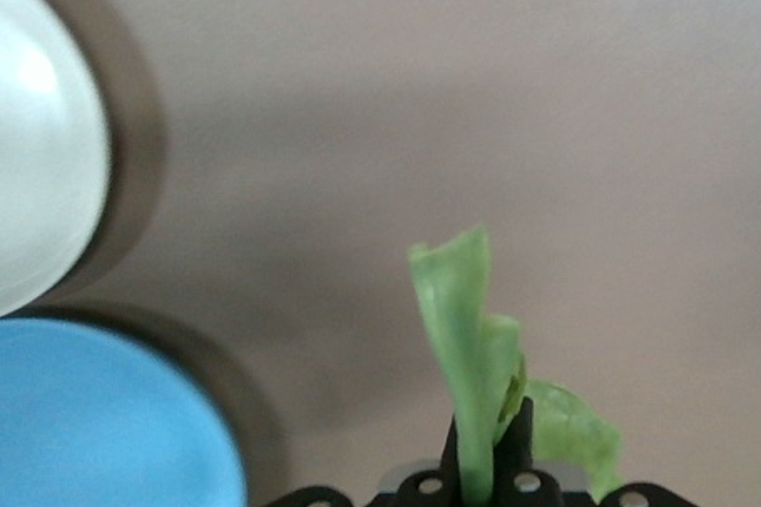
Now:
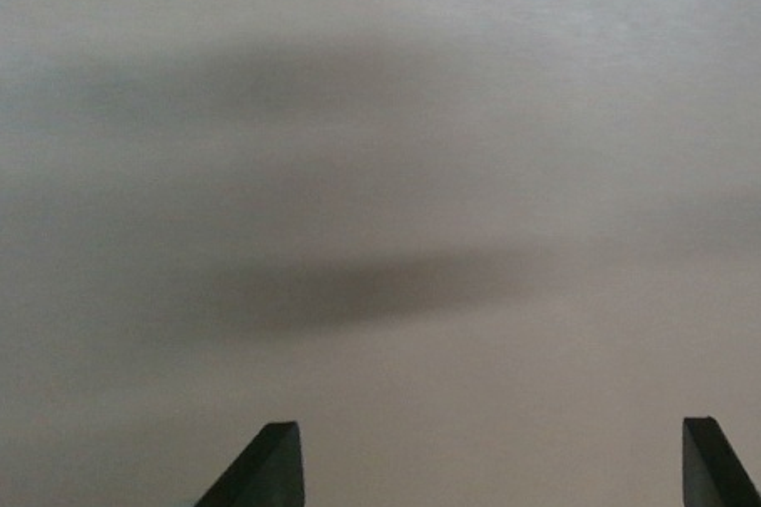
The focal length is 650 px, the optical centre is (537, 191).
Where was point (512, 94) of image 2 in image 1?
out of view
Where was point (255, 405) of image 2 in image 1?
[709, 204]
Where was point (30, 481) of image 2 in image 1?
[517, 276]
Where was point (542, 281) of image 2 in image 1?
out of view
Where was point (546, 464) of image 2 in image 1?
out of view
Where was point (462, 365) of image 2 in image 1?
out of view
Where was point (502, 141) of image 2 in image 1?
out of view
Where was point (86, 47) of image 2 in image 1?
out of view
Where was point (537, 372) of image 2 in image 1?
out of view
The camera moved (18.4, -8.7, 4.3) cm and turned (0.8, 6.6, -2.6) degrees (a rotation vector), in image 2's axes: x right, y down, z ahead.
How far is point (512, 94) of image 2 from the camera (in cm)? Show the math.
Same point in image 1: out of view, so can't triangulate
Depth by eye ≈ 28.7 cm
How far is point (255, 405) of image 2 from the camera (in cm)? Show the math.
Same point in image 1: (709, 204)
Lens distortion: small
Corrected for the turn = (709, 204) rotated by (-0.8, -6.6, 2.6) degrees = (630, 219)
Disparity in x = 630 − 255 = 375 px
Pixels from centre = 630 − 537 = 93 px
Depth = (focal length × move right − pixels from centre × move ahead) / disparity = (650 × 18.4 − 93 × 4.3) / 375 = (11960 − 399.9) / 375 = 11560.1 / 375 = 30.8 cm
